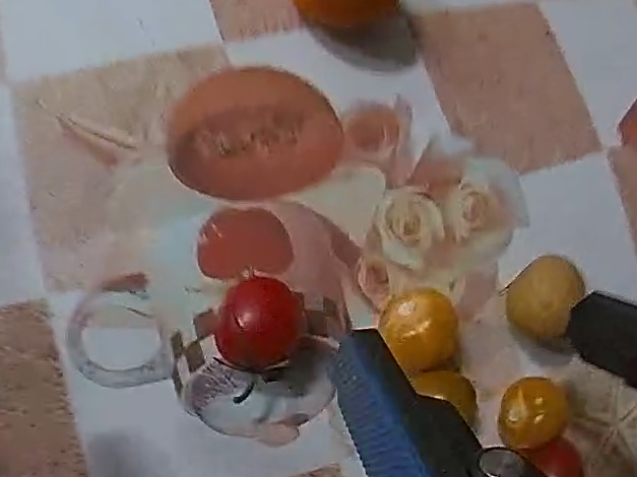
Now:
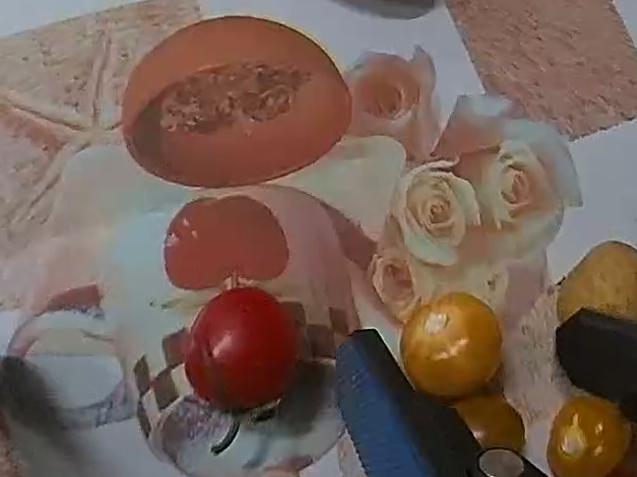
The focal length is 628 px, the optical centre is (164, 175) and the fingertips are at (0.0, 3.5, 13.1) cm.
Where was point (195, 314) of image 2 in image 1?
[221, 296]
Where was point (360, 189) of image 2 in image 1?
[349, 206]
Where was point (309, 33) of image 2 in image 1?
[313, 83]
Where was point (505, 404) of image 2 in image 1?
[461, 378]
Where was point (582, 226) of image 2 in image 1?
[527, 243]
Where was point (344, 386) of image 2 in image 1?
[345, 383]
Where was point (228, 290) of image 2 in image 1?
[246, 279]
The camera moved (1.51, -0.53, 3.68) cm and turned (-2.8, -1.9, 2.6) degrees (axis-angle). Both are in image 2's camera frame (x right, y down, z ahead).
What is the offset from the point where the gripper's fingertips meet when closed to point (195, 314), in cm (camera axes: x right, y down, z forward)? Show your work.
Same point in image 1: (221, 296)
Lens distortion: small
Corrected for the turn = (221, 296) rotated by (2.8, 1.9, -2.6) degrees = (246, 262)
Disparity in y = 262 − 314 = -52 px
Pixels from centre = 262 − 175 = 87 px
Depth = (focal length × move down − pixels from centre × move ahead) ÷ disparity = (628 × (-0.53) − 87 × 3.68) ÷ (-52) = (-332.84 − 320.16) ÷ (-52) = -653 ÷ (-52) = 12.6 cm
Right of the camera = (x − centre x) × depth ÷ focal length = (195 − 164) × 12.6 ÷ 628 = 0.6 cm
Down from the camera = (y − centre y) × depth ÷ focal length = (314 − 175) × 12.6 ÷ 628 = 2.8 cm
Offset = (right, down, depth) − fingertips = (0.6, 2.8, 12.6) − (0.0, 3.5, 13.1) = (0.6, -0.7, -0.5) cm
Between the fingers? yes
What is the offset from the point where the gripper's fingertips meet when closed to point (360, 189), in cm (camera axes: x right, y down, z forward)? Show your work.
Same point in image 1: (349, 206)
Lens distortion: small
Corrected for the turn = (349, 206) rotated by (2.8, 1.9, -2.6) degrees = (372, 166)
Disparity in y = 166 − 189 = -23 px
Pixels from centre = 166 − 175 = -9 px
Depth = (focal length × move down − pixels from centre × move ahead) ÷ disparity = (628 × (-0.53) − (-9) × 3.68) ÷ (-23) = (-332.84 − (-33.12)) ÷ (-23) = -299.72 ÷ (-23) = 13.0 cm
Right of the camera = (x − centre x) × depth ÷ focal length = (360 − 164) × 13.0 ÷ 628 = 4.1 cm
Down from the camera = (y − centre y) × depth ÷ focal length = (189 − 175) × 13.0 ÷ 628 = 0.3 cm
Offset = (right, down, depth) − fingertips = (4.1, 0.3, 13.0) − (0.0, 3.5, 13.1) = (4.1, -3.2, -0.1) cm
Between the fingers? no
